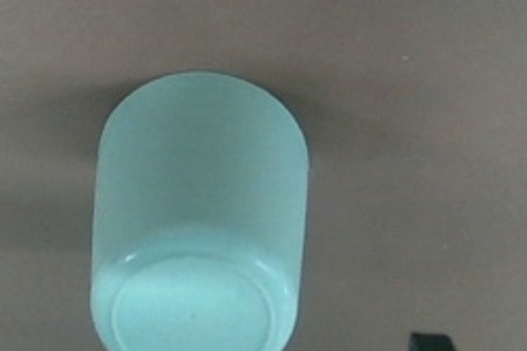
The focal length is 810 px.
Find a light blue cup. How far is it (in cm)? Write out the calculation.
Location: (205, 159)
Edge pixels: (95, 224), (302, 237)
Apparent size = sqrt((302 - 95)^2 + (237 - 224)^2) = 207 px
Physical size ≈ 6.1 cm
Distance = focal length * physical size / apparent size = 810 * 6.1 / 207 = 23.9 cm
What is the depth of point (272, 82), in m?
0.28
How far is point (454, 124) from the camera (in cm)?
28.6
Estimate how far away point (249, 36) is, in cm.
27.6
